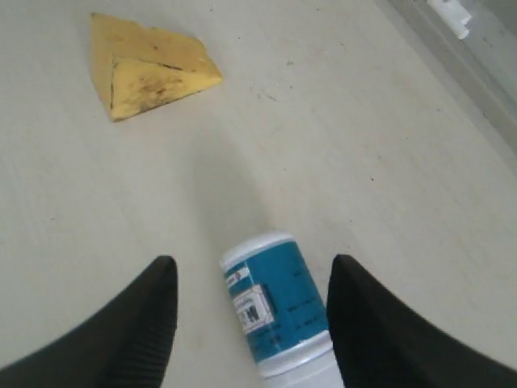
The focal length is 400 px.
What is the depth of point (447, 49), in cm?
24.6
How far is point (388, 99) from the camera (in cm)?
24.2
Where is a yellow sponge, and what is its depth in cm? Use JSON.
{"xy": [144, 68], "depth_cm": 20.3}
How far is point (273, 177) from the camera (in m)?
0.219
